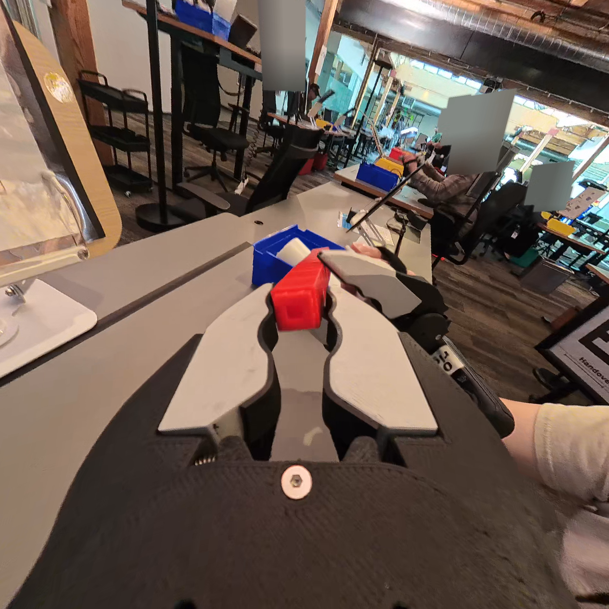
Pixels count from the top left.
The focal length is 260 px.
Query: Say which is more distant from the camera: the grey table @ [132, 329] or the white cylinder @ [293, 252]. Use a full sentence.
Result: Out of the grey table @ [132, 329] and the white cylinder @ [293, 252], the one further from the camera is the white cylinder.
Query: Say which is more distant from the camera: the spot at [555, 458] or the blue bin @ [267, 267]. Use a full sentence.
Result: Out of the spot at [555, 458] and the blue bin @ [267, 267], the one further from the camera is the blue bin @ [267, 267].
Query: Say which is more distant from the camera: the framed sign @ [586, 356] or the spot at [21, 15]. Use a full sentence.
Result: Out of the framed sign @ [586, 356] and the spot at [21, 15], the one further from the camera is the spot at [21, 15].
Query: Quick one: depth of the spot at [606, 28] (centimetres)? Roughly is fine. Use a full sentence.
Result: In this image, the depth of the spot at [606, 28] is roughly 356 cm.
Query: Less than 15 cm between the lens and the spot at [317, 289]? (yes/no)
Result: yes
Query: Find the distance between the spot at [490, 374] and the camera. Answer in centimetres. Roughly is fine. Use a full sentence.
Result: The camera sees the spot at [490, 374] at a depth of 181 cm.
